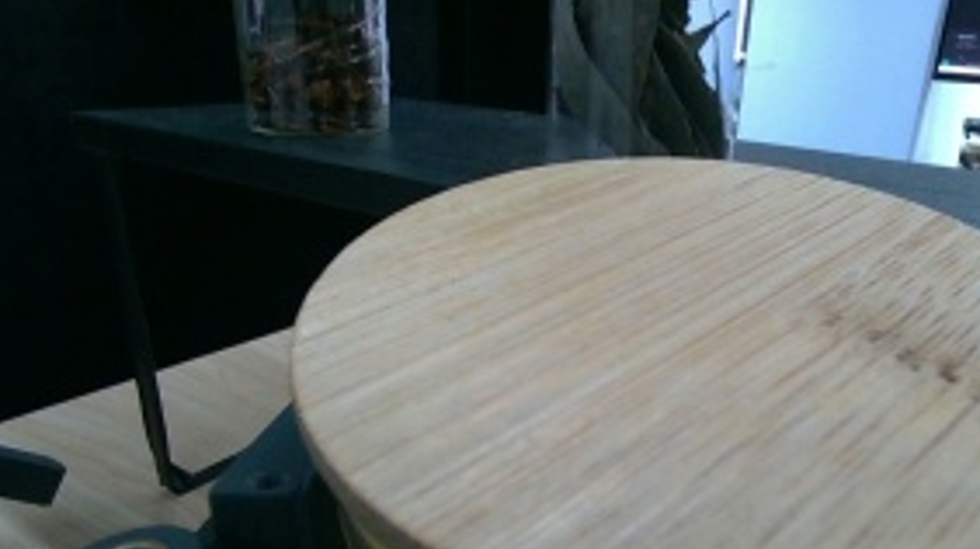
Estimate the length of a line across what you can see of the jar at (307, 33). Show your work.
Actual size ≈ 6.1 cm
Edges: (237, 36), (383, 31)
Size in the image = √((383 - 237)² + (36 - 31)²) = 146 px
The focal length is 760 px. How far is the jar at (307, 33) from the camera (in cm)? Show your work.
Depth = focal length · actual size / size in the image = 760 · 6.1 / 146 = 31.8 cm
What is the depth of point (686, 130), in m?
0.232
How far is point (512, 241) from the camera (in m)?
0.096
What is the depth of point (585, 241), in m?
0.097
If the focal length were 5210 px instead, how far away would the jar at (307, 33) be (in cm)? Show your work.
Depth = focal length · actual size / size in the image = 5210 · 6.1 / 146 = 217.7 cm
